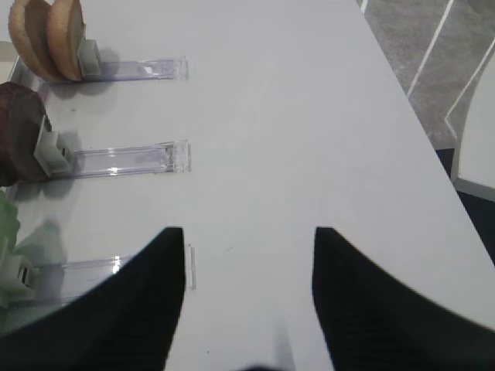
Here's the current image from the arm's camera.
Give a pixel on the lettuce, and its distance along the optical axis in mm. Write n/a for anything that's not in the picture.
[7, 219], 306 mm

